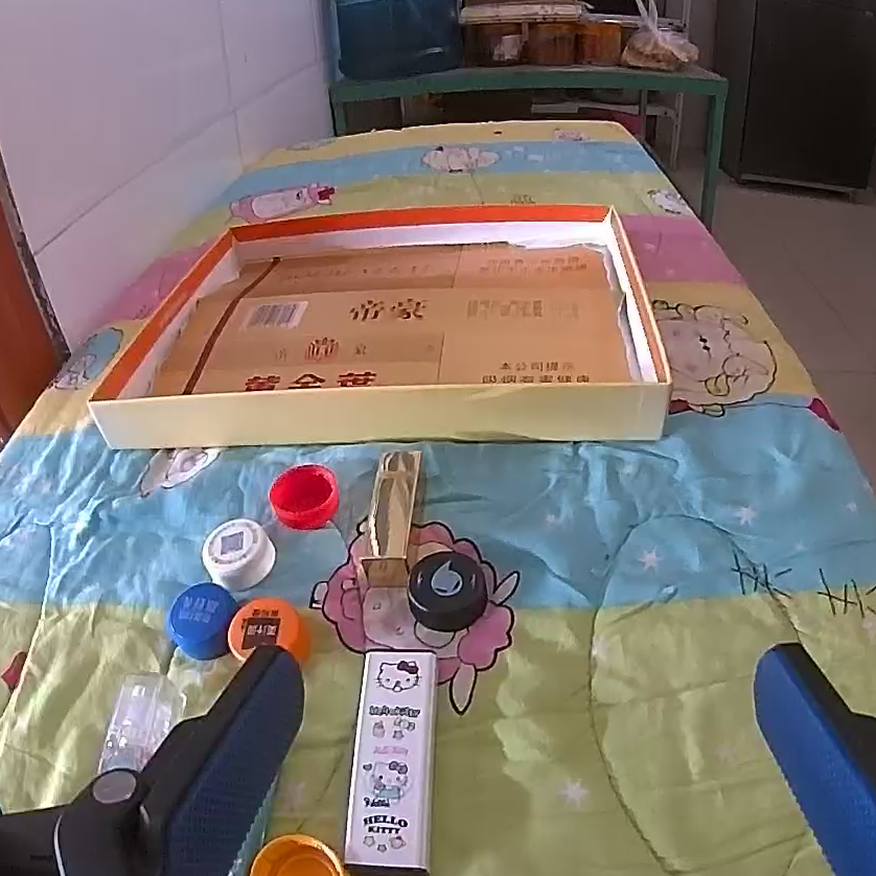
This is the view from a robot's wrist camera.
Input: For someone facing the camera, would it be right to tell them the black cap at <447, 586> is on their right compared to the blue cap at <199, 620>?
Output: No
Input: Tapping the black cap at <447, 586> on its right side as the camera sees it: will that move the black cap at <447, 586> away from the blue cap at <199, 620>?
Output: No
